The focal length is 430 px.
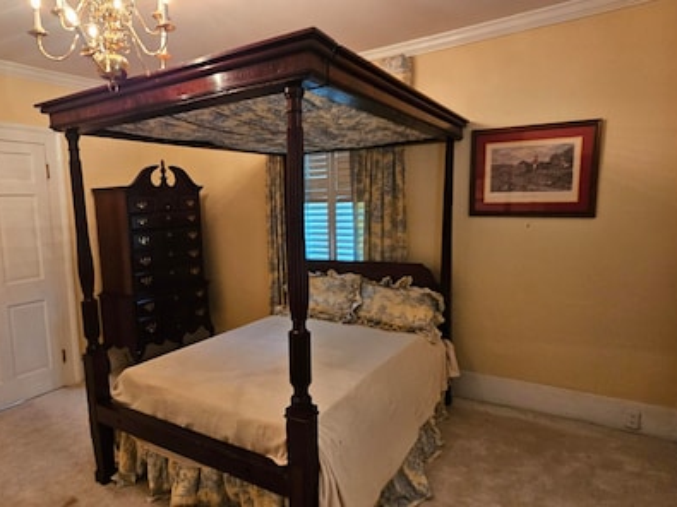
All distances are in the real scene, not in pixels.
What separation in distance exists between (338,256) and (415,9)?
1850mm

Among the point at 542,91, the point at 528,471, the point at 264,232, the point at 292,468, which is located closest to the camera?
the point at 292,468

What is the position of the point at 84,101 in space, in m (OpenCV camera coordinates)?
(-1.22, -0.72, 1.95)

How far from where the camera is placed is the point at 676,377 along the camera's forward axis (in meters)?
2.86

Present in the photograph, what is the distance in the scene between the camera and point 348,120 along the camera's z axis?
239 centimetres

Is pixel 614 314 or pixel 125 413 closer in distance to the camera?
pixel 125 413

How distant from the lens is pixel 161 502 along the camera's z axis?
2.14 m

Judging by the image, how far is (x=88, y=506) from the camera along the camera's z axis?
2.09 meters

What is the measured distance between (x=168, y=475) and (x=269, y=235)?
86.9 inches

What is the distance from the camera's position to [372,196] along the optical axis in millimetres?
3445

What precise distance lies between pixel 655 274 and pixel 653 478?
114 cm

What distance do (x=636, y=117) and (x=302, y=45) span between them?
2.31m

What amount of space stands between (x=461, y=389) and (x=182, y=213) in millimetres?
2778

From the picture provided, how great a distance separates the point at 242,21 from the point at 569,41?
6.64 feet

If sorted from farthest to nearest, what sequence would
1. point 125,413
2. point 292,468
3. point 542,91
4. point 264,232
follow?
point 264,232, point 542,91, point 125,413, point 292,468

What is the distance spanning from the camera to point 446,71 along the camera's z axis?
320cm

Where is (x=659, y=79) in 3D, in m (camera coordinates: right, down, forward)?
(1.81, -1.00, 2.71)

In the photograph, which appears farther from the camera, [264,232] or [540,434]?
[264,232]

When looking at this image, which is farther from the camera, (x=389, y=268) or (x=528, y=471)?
(x=389, y=268)

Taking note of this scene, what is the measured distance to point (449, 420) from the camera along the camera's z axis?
3.09 m

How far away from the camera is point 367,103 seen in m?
1.90

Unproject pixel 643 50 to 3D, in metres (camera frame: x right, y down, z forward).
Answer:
(1.73, -1.17, 2.72)

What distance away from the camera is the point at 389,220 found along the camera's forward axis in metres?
3.40
